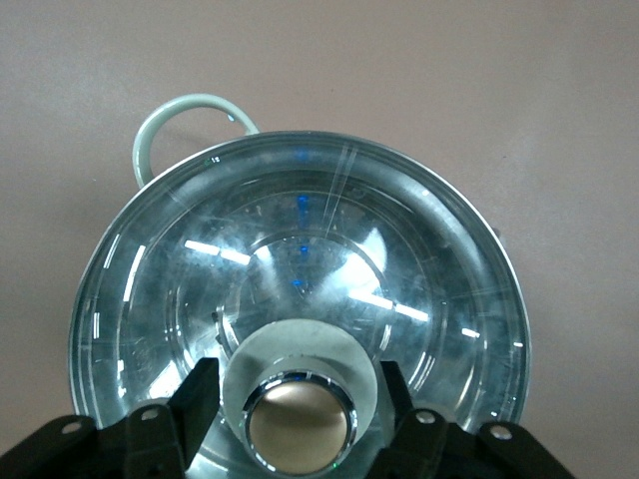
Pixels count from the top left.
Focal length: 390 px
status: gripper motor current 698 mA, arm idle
What's the depth to the tan knob at (x=301, y=424)? Tell me briefly.

Somewhere near 14.7 cm.

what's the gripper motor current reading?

The gripper motor current is 698 mA.

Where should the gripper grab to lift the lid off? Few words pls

By the round knob on top

How far do you reckon the surface at (x=619, y=219) is from the tan knob at (x=301, y=424)? Tell me briefly.

Around 34.5 cm, point to point.

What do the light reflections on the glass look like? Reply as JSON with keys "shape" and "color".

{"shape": "short streaks and patches", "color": "mostly white"}

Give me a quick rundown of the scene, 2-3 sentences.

A round pot with a clear glass lid sits on a plain brownish-beige surface, with a pale green loop handle sticking out at the upper left. Two black gripper fingers reach in from the bottom on either side of the lid's knob. Overhead lights reflect brightly off the glass.

